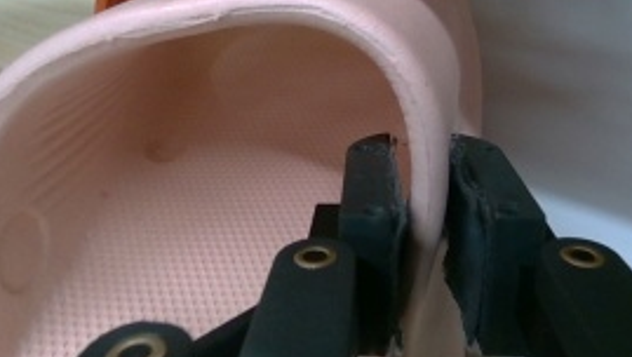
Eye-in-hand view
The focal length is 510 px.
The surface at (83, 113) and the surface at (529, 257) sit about 9.0 cm from each other.
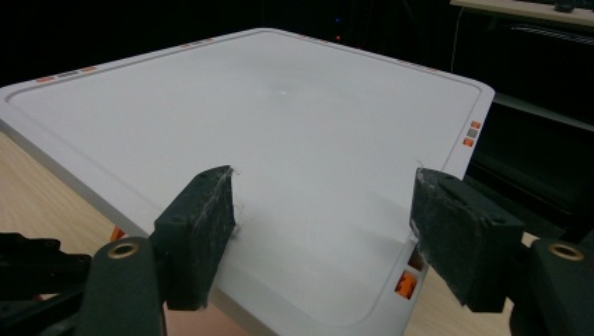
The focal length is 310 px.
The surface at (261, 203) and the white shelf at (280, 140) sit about 6.2 cm from each other.
